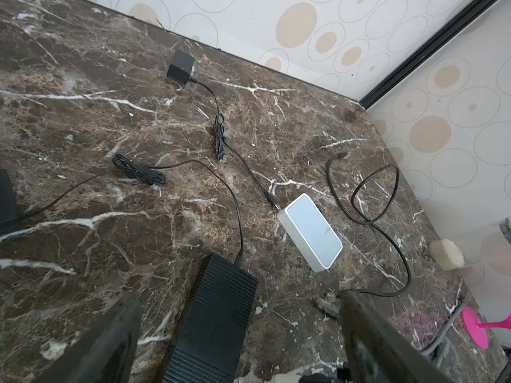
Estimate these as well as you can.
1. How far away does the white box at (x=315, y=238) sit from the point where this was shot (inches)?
14.4 inches
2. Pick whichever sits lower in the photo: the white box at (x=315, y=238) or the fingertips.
the fingertips
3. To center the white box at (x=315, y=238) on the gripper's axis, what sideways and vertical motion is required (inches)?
right by 4.7 inches, down by 6.4 inches
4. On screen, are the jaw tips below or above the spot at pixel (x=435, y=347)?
above
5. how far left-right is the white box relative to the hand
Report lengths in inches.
right by 4.7 inches
